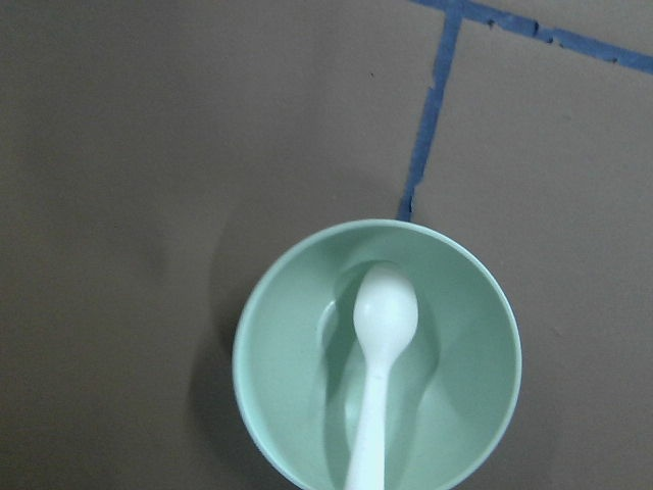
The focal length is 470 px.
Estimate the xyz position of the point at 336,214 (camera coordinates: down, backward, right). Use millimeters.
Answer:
(-19, -270, 5)

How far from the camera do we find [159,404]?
269mm

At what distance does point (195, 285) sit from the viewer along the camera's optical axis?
0.267 m

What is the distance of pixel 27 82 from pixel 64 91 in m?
0.020

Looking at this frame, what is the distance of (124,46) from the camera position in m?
0.256

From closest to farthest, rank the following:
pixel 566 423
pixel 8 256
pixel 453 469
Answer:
pixel 453 469, pixel 8 256, pixel 566 423

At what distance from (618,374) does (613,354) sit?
0.042ft

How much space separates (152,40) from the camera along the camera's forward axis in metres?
0.257

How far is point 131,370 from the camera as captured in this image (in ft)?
0.875

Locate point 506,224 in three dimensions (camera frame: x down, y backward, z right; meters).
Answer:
(-0.014, -0.278, 0.105)

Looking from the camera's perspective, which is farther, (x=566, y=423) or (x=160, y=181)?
(x=566, y=423)

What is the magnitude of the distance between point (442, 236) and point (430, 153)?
7.0 centimetres

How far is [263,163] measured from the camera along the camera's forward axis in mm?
266

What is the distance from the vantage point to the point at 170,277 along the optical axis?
0.871 ft

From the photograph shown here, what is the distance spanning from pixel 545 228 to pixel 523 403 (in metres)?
0.106

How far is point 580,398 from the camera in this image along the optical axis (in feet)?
0.945

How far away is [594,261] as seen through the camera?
0.283 m

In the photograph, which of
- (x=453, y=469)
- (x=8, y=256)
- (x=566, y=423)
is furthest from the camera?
(x=566, y=423)

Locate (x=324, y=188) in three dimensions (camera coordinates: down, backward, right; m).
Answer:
(-0.034, -0.269, -0.001)

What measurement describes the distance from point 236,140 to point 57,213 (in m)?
0.105

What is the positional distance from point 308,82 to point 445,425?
0.658 ft

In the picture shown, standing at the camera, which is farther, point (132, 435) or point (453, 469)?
point (132, 435)
